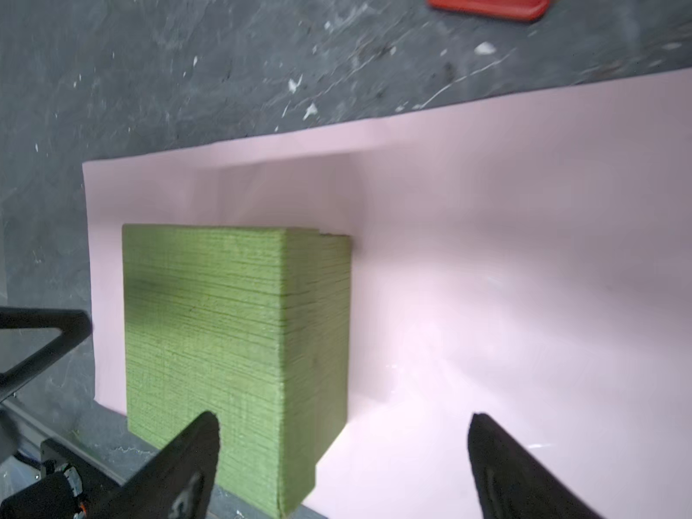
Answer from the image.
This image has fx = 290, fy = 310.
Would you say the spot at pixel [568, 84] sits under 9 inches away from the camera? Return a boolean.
true
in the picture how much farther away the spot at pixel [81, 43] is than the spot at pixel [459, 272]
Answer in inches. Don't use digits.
seven inches
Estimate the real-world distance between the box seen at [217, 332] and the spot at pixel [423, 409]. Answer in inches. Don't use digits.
five inches
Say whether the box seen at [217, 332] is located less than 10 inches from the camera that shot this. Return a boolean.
true
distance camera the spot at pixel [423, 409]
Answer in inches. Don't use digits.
seven inches
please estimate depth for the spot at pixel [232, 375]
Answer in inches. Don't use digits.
six inches
